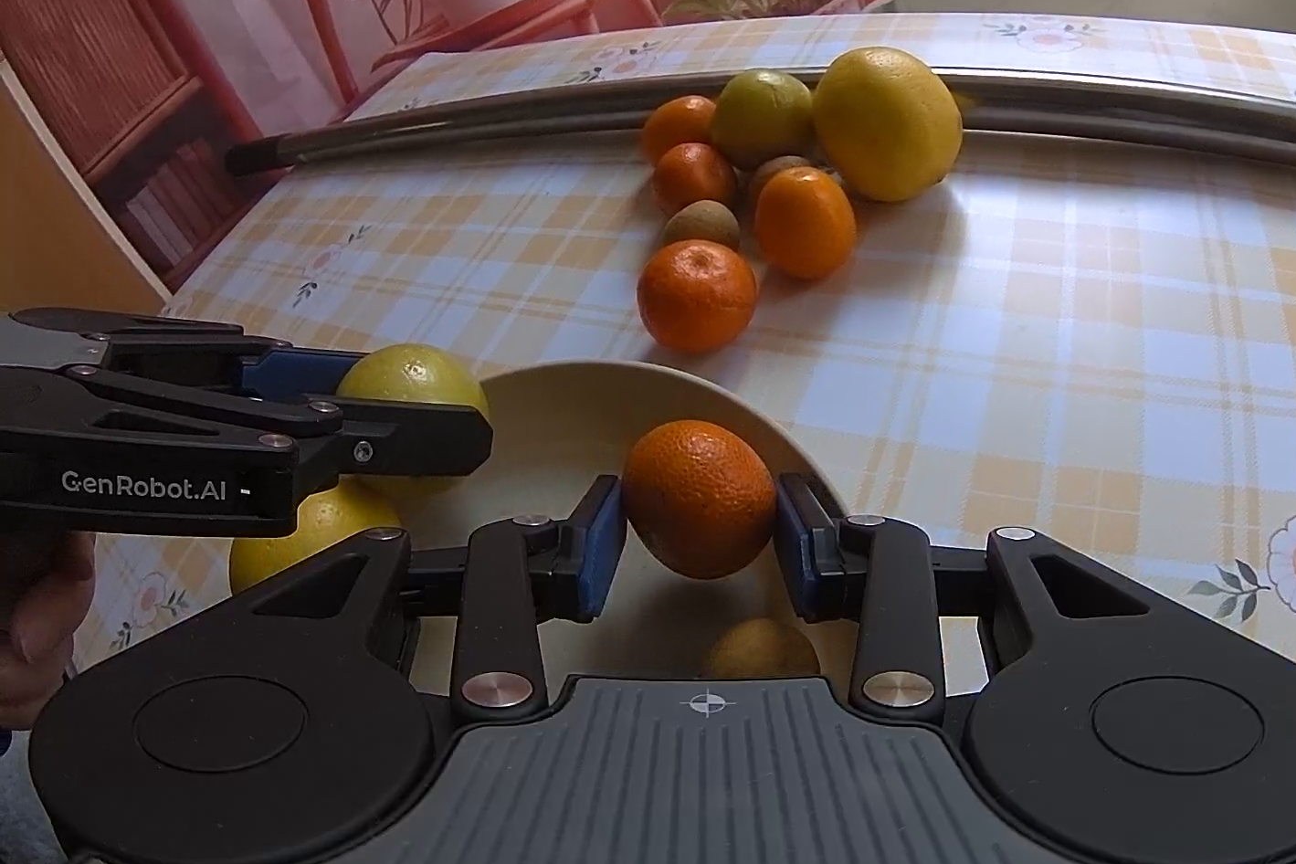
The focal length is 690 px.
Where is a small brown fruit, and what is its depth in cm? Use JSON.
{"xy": [763, 647], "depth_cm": 13.8}
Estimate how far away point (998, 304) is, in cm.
21.1
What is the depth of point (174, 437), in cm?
9.4
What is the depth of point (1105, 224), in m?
0.220
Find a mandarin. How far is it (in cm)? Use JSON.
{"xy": [700, 496], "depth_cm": 12.3}
